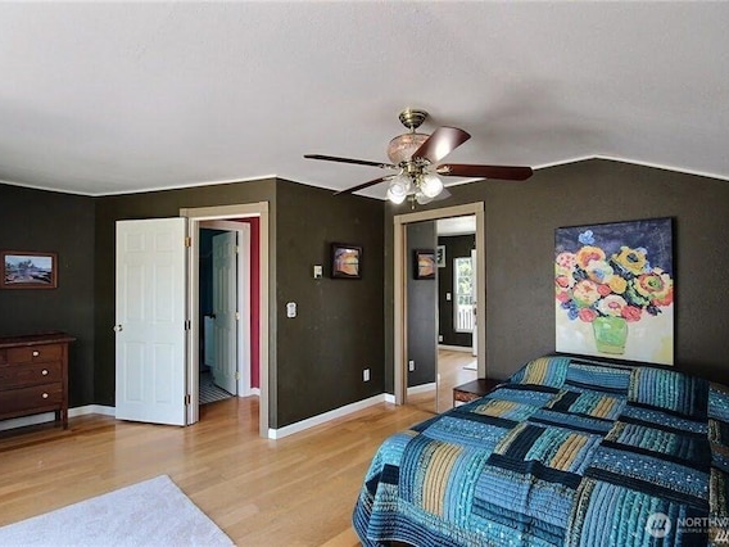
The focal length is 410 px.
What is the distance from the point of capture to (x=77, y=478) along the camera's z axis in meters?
2.88

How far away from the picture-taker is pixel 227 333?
5.10m

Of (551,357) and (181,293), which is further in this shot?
(181,293)

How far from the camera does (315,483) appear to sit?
9.33 feet

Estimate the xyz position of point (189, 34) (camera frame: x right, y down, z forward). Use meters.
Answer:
(-0.64, -0.88, 1.49)

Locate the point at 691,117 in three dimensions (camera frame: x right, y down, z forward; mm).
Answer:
(1525, -728, 1921)

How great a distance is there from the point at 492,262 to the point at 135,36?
3.18m

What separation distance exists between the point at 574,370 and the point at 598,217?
1.23 metres

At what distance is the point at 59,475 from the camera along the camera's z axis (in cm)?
292

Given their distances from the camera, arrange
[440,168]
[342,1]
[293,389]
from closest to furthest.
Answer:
[342,1], [440,168], [293,389]

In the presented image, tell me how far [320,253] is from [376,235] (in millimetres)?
878

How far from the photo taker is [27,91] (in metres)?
1.98

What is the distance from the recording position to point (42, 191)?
13.6 ft

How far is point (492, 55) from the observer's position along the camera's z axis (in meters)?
1.60

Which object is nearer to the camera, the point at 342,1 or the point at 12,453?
the point at 342,1

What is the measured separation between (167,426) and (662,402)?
4017 millimetres

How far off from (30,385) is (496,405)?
397cm

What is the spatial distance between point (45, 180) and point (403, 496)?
419 cm

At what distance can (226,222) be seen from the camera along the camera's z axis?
189 inches

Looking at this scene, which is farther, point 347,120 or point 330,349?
point 330,349

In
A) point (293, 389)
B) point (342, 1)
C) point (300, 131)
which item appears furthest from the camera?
point (293, 389)

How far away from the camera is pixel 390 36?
1497 millimetres

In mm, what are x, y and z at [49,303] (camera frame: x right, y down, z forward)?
(-3240, 310, 4186)
